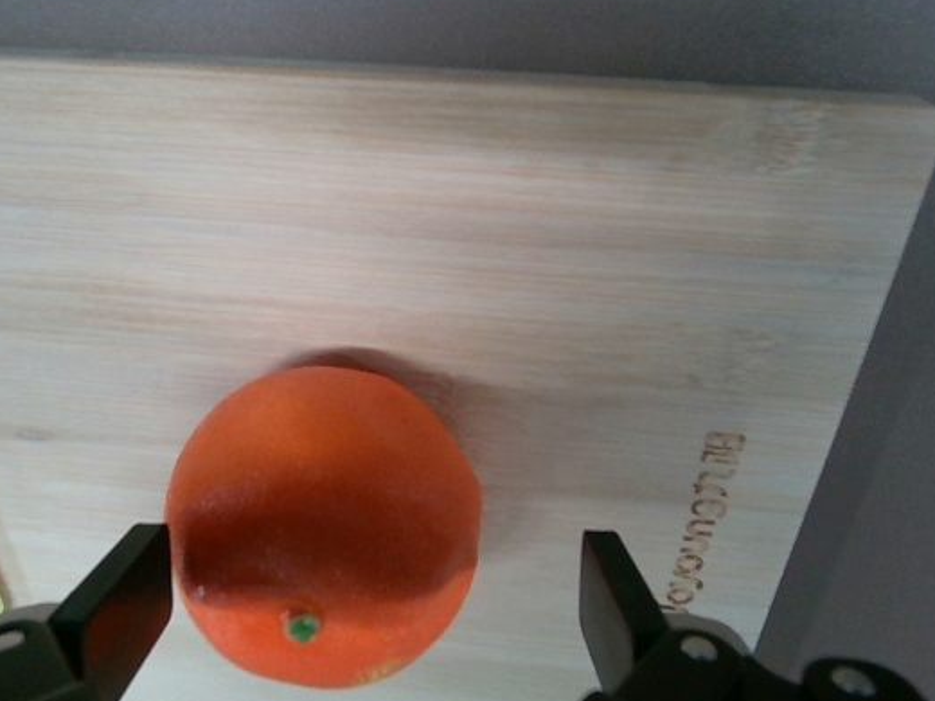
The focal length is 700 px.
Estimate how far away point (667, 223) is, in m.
0.16
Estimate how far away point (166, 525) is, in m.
0.15
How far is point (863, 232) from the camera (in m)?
0.15
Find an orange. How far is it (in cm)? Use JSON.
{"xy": [326, 498], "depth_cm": 14.2}
